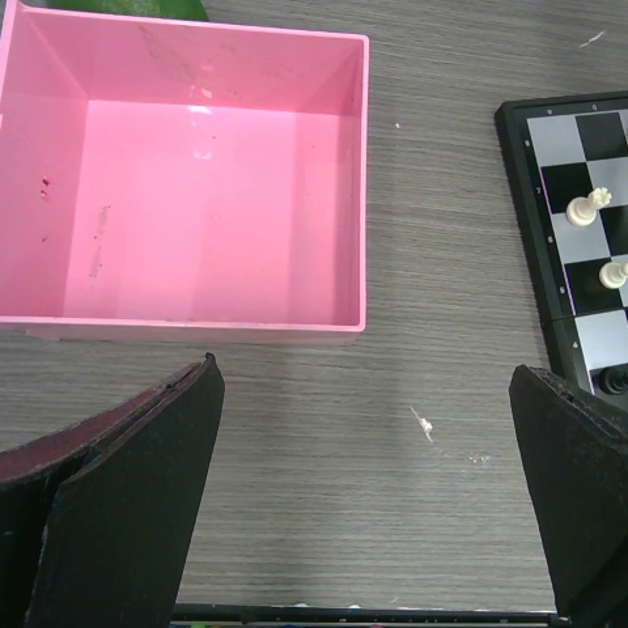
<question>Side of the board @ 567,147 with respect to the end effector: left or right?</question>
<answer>right</answer>
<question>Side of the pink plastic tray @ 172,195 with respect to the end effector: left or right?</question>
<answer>left</answer>
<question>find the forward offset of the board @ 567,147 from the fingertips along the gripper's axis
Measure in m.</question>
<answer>0.203</answer>
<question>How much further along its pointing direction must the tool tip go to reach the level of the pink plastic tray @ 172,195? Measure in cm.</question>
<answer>16.4</answer>
